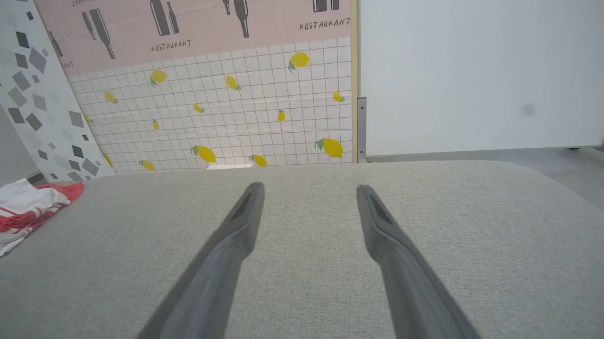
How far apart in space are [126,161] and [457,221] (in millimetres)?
1392

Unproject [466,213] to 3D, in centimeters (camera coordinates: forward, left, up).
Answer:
(31.4, -22.2, -6.2)

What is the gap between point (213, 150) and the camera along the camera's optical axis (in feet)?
3.50

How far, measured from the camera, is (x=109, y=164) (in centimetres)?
117.8

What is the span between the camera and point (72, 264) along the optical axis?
0.29m

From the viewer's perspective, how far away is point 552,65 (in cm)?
90.4

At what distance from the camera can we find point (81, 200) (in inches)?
17.95

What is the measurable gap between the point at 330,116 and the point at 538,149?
1.01m

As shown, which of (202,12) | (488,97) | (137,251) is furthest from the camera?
(488,97)

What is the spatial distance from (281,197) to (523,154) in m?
1.29

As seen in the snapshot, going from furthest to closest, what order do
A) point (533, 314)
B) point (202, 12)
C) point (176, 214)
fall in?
point (202, 12)
point (176, 214)
point (533, 314)

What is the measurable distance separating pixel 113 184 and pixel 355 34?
832 mm

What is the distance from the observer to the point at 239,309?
22.2 centimetres

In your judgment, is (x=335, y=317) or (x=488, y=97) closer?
(x=335, y=317)

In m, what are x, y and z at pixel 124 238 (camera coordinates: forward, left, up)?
(0.325, 0.254, -0.101)

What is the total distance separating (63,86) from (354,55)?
4.205 ft

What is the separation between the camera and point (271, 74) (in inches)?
34.90

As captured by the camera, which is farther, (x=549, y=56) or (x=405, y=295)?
(x=549, y=56)

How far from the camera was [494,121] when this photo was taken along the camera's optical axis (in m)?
1.03

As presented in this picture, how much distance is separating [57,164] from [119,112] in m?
0.60

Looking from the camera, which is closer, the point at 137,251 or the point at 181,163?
the point at 137,251

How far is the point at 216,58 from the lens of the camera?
2.894 feet

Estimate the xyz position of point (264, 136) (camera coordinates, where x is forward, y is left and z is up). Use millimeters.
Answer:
(1005, 166, 137)
